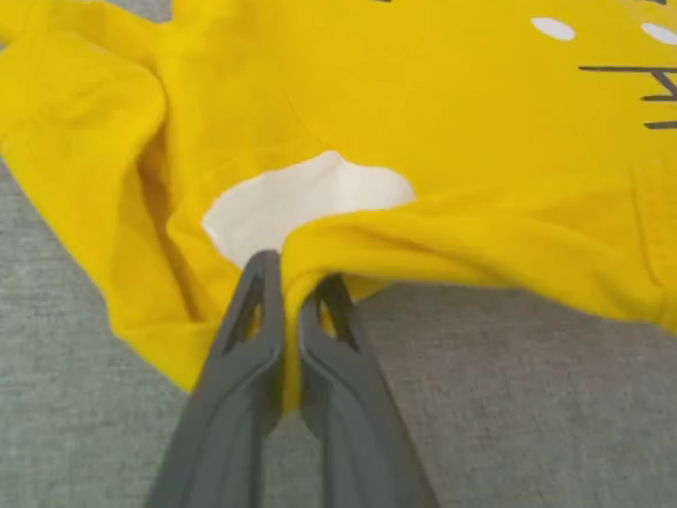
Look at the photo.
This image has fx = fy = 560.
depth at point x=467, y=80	0.19 m.
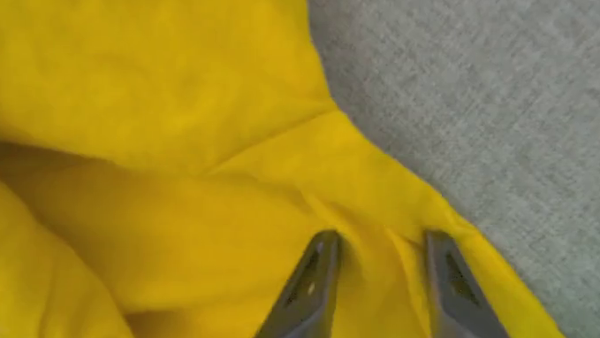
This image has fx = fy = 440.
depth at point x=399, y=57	0.09 m.
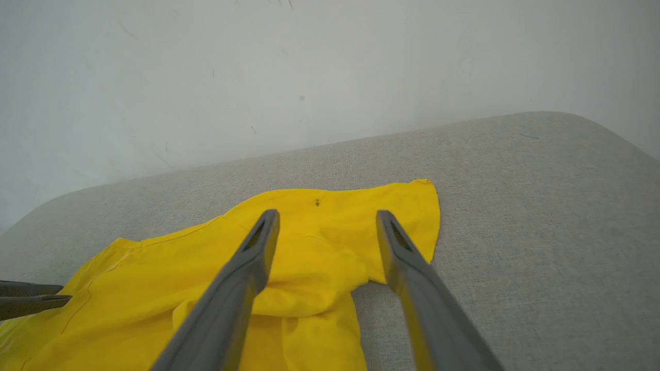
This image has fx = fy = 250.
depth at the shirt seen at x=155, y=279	0.24 m.
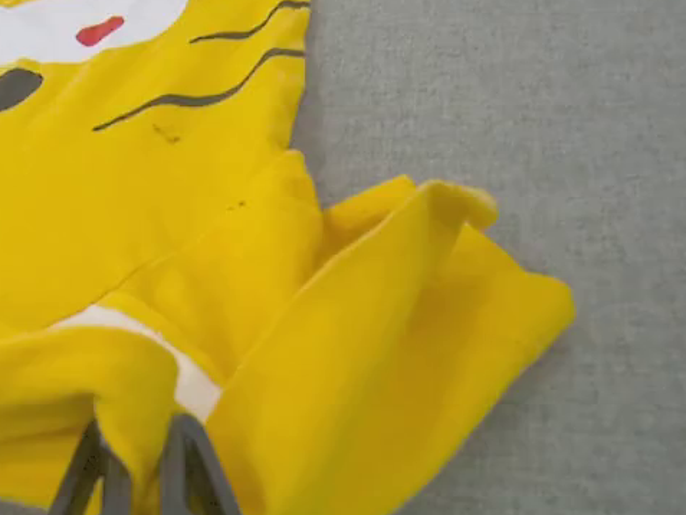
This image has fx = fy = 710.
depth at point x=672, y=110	0.25 m.
